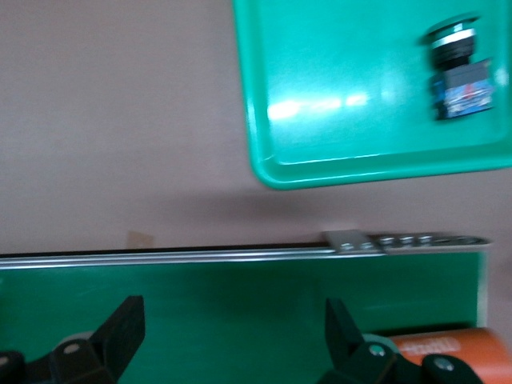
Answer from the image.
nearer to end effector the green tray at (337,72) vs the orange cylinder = orange cylinder
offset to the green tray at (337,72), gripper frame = right 0.085 m, up 0.156 m and forward 0.138 m
